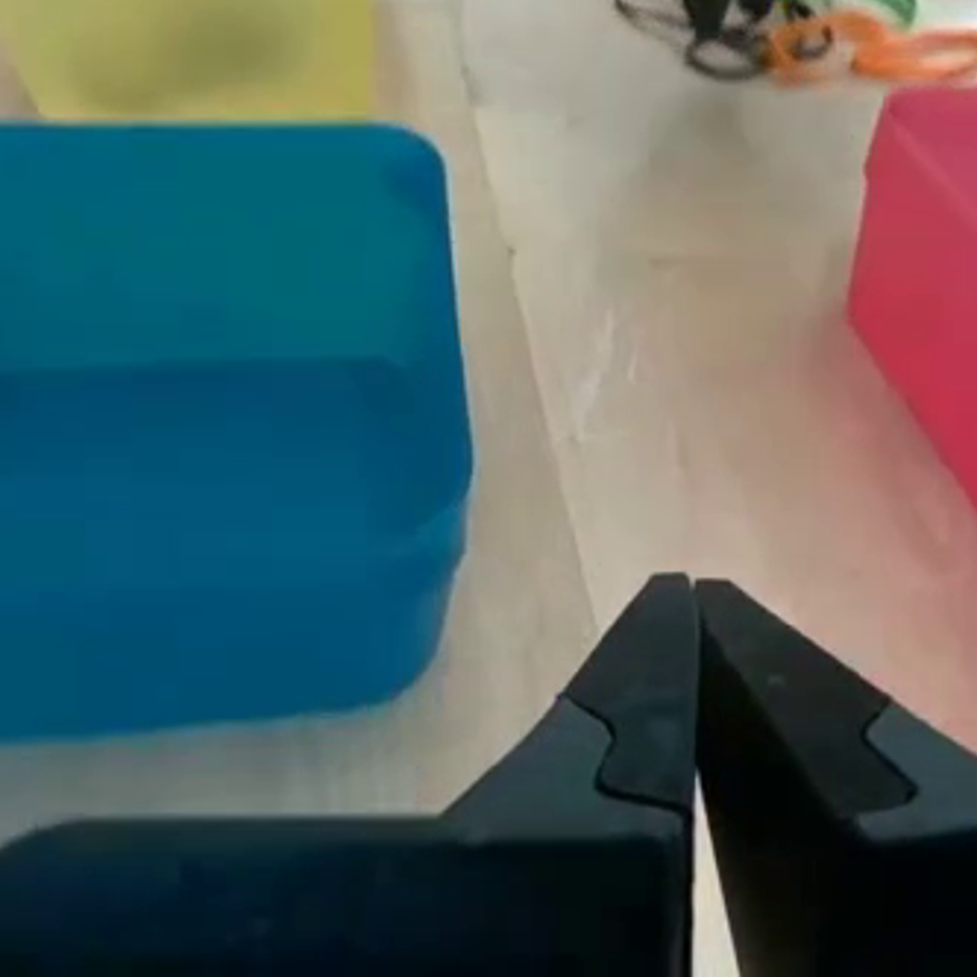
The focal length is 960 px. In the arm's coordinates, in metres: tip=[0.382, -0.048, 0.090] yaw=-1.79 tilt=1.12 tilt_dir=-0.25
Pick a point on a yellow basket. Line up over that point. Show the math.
Yellow basket: at (168, 19)
Going straight down, the gripper lands at: (626, 912)
Offset right in the picture ≈ -0.149 m
Offset up in the picture ≈ 0.247 m
Picture right, in the arm's axes = (cos(yaw), sin(yaw)) = (cos(-1.79), sin(-1.79)) = (-0.217, -0.976)
Picture up, in the arm's axes = (-sin(yaw), cos(yaw)) = (0.976, -0.217)
Move = offset right × picture right + offset up × picture up = -0.149 × (-0.217, -0.976) + 0.247 × (0.976, -0.217) = (0.273, 0.092) m
Target = tip + move = (0.382, -0.048) + (0.273, 0.092) = (0.655, 0.044) m
Length of the move = √(0.273² + 0.092²) = 0.288 m
Lined up to begin with (within 0.02 m)? 0.288 ≥ 0.02, so no
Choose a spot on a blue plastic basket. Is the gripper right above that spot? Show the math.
Blue plastic basket: at (68, 429)
Going straight down, the gripper lands at: (626, 912)
Offset right in the picture ≈ -0.143 m
Offset up in the picture ≈ 0.109 m
Picture right, in the arm's axes = (cos(yaw), sin(yaw)) = (cos(-1.79), sin(-1.79)) = (-0.217, -0.976)
Picture up, in the arm's axes = (-sin(yaw), cos(yaw)) = (0.976, -0.217)
Move = offset right × picture right + offset up × picture up = -0.143 × (-0.217, -0.976) + 0.109 × (0.976, -0.217) = (0.137, 0.116) m
Target = tip + move = (0.382, -0.048) + (0.137, 0.116) = (0.519, 0.068) m
Length of the move = √(0.137² + 0.116²) = 0.180 m
Lined up (within 0.02 m)? 0.180 ≥ 0.02, so no
